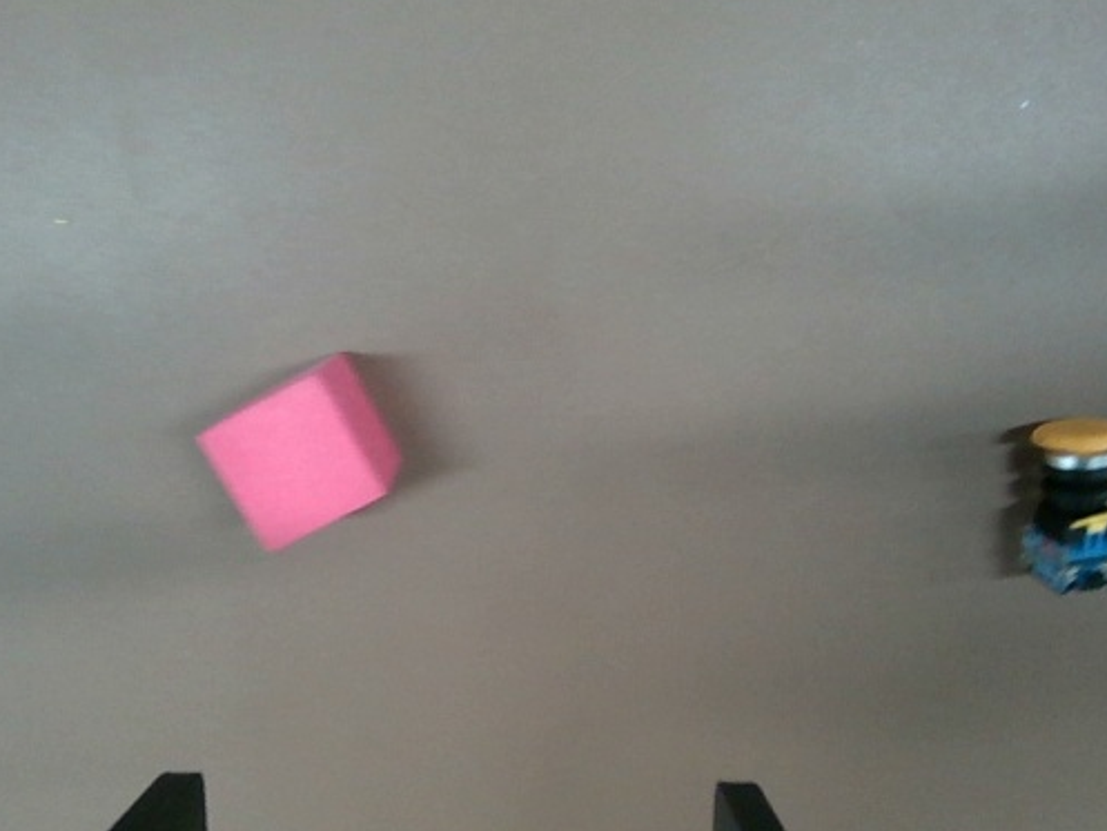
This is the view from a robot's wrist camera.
How far away from the viewer does the button located at (x=1076, y=504) sit? (Use 'absent' if it's out of view.) About 40 centimeters
